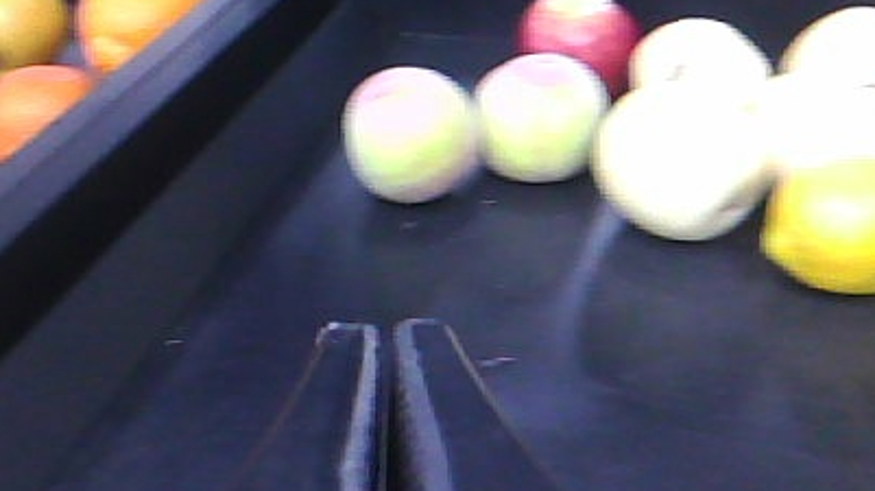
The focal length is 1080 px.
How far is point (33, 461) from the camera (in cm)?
46.7
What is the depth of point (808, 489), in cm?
43.4
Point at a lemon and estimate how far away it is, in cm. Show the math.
Pixel: (854, 228)
Endpoints: (860, 160), (860, 293)
Apparent size = 293 - 160 = 133 px
Physical size ≈ 6.4 cm
Depth = focal length · physical size / apparent size = 1080 · 6.4 / 133 = 52.0 cm
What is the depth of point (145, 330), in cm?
53.7
